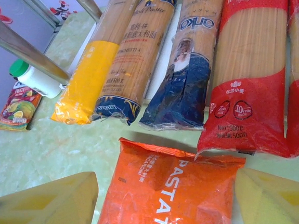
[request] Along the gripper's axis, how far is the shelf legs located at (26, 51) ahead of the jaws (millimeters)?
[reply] 250
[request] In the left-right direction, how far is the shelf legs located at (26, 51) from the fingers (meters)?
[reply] 0.217 to the left
